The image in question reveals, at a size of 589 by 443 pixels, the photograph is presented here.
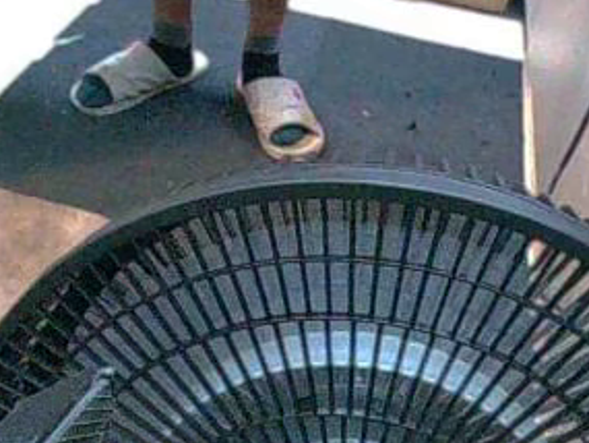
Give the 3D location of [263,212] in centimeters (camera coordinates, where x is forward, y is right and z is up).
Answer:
(27.3, -1.1, 0.2)

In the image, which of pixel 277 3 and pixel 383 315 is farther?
pixel 277 3

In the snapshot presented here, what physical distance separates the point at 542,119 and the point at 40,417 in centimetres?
123.7

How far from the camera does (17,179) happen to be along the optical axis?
3.808 feet

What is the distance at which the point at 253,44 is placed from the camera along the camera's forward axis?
1.322 metres

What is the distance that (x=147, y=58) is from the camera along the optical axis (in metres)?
1.324

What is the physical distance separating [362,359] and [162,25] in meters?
1.106

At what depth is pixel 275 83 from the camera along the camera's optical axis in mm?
1305

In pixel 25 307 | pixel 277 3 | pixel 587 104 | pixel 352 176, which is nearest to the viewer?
pixel 352 176

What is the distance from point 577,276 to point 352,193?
0.078 meters

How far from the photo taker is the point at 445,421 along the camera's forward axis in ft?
0.980

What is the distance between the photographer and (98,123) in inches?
50.23

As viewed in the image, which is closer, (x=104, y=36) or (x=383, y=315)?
(x=383, y=315)

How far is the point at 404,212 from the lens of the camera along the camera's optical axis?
27.2 centimetres

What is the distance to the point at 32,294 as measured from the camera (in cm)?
30.2

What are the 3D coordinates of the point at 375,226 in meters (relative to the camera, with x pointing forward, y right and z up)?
(0.273, 0.025, -0.002)

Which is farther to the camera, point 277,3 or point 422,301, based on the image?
point 277,3

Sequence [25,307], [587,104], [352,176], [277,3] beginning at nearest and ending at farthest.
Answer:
[352,176]
[25,307]
[587,104]
[277,3]

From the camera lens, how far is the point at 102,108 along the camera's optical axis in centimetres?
128.7

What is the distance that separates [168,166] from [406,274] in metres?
0.971

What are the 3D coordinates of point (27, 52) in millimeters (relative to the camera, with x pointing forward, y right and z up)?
(1392, -439, 273)

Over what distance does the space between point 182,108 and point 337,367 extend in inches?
42.34

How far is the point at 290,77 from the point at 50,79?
388 mm
